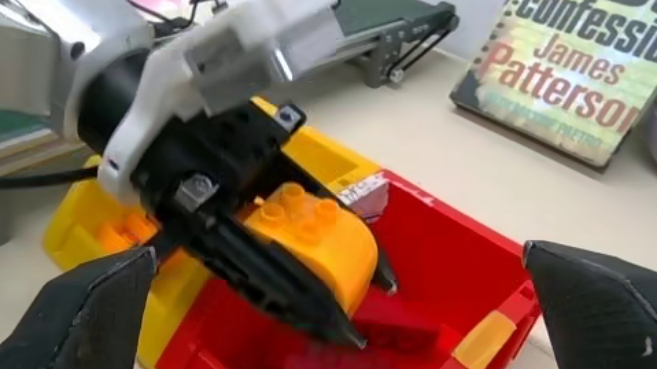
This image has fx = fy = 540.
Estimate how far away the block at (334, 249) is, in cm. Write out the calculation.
Physical size ≈ 5.0 cm
Edge pixels: (270, 195), (370, 280)
Apparent size = √((370 - 270)² + (280 - 195)²) = 131 px
Depth = focal length × physical size / apparent size = 540 × 5.0 / 131 = 20.6 cm
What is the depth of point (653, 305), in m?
0.071
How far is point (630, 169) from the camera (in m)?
0.531
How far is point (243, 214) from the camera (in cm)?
21.1
